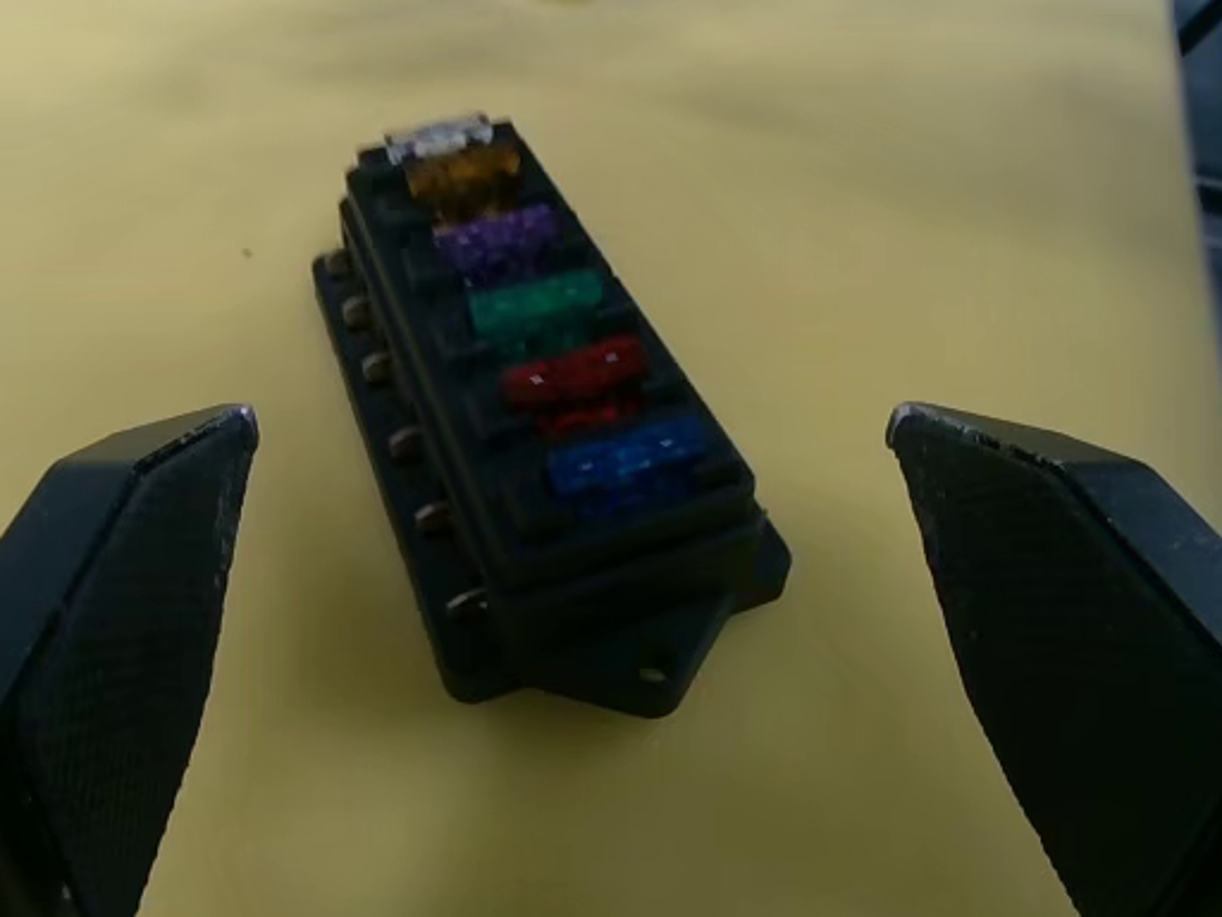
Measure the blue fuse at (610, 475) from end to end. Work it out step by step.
Actual size ≈ 2.2 cm
Edge pixels: (555, 492), (704, 449)
Apparent size = √((704 − 555)² + (492 − 449)²) = 155 px
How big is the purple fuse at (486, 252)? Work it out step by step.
Actual size ≈ 1.8 cm
Edge pixels: (449, 262), (554, 236)
Apparent size = √((554 − 449)² + (262 − 236)²) = 108 px
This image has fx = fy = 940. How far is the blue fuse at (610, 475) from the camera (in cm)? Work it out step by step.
Distance from the camera = focal length × actual size / apparent size = 940 × 2.2 / 155 = 13.3 cm
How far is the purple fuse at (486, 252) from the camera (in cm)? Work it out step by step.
Distance from the camera = focal length × actual size / apparent size = 940 × 1.8 / 108 = 15.7 cm
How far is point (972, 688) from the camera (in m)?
0.09
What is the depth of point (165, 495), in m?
0.08
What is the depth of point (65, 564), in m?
0.07
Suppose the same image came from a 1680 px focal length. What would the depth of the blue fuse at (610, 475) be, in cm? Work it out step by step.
Distance from the camera = focal length × actual size / apparent size = 1680 × 2.2 / 155 = 23.8 cm
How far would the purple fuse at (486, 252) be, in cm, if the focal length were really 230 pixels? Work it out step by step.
Distance from the camera = focal length × actual size / apparent size = 230 × 1.8 / 108 = 3.8 cm
